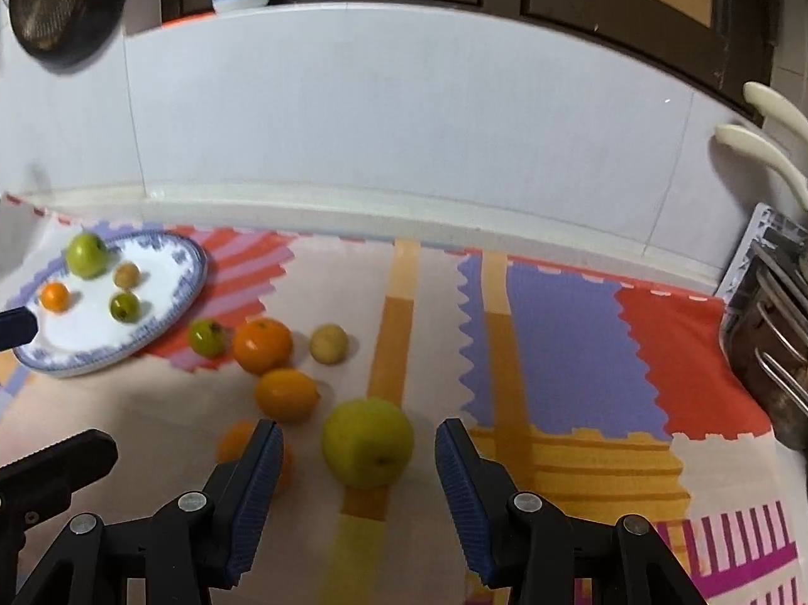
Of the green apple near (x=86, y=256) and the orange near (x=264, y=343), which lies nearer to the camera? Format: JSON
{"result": "orange"}
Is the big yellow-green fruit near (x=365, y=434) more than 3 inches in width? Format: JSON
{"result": false}
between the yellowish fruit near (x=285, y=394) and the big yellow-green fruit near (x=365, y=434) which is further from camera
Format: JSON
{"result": "yellowish fruit"}
